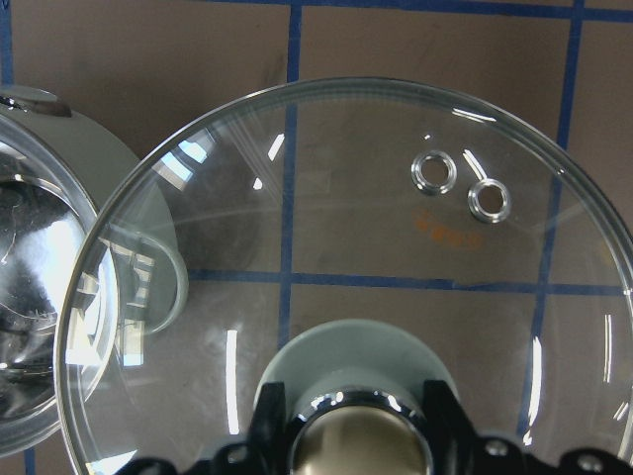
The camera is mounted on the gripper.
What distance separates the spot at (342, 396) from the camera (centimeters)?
13.2 centimeters.
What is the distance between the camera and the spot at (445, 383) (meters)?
0.151 meters.
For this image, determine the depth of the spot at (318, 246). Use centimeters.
36.7 centimeters.
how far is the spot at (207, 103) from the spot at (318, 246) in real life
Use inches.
6.2 inches.
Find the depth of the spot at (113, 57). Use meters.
0.385 meters.
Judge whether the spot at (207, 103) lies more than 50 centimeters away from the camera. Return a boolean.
False
